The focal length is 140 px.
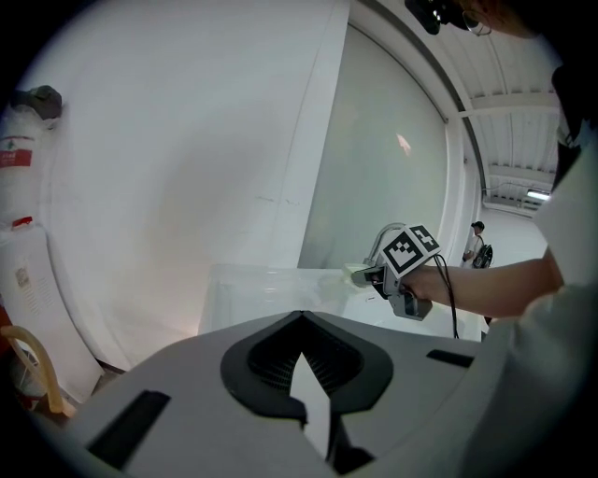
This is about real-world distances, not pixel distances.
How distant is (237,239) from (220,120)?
323 millimetres

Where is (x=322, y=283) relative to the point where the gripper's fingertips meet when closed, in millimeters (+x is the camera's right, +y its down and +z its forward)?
(70, 99, 352)

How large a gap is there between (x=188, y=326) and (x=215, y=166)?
50.5 cm

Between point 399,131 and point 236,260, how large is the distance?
3.945 feet

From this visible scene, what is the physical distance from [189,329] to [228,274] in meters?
0.282

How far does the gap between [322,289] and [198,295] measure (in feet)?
1.268

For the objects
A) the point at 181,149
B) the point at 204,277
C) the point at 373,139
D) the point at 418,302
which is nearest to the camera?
the point at 418,302

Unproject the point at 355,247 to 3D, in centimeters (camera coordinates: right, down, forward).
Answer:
(30.5, 5.1, 74.0)

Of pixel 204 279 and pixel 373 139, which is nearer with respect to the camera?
pixel 204 279

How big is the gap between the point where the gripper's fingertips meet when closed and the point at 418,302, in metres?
0.233

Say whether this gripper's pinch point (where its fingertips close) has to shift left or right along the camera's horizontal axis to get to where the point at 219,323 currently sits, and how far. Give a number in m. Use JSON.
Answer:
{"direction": "left", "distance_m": 0.168}

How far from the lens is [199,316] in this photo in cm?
36.3

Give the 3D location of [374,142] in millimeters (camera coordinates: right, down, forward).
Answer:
(410, -532, 635)

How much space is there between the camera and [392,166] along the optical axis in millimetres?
725

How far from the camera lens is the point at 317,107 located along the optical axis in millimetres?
344

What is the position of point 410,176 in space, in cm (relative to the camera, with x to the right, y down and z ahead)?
(80.6, -45.0, 82.1)

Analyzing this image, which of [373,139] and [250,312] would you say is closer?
[250,312]

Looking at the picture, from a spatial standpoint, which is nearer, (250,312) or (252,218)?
(250,312)

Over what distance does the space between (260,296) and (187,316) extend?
0.274 metres

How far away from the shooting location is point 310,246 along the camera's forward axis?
2.070 feet

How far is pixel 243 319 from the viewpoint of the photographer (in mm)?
264

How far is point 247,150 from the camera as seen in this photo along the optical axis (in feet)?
1.040

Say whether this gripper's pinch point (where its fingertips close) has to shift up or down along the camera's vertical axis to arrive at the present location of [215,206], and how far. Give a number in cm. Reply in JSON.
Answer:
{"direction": "up", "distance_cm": 13.5}

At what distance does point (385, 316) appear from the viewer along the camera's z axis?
1.632ft

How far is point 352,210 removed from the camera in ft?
2.216

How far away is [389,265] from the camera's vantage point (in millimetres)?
219

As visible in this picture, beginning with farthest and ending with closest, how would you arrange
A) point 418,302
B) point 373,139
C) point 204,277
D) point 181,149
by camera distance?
point 373,139 > point 204,277 > point 181,149 > point 418,302
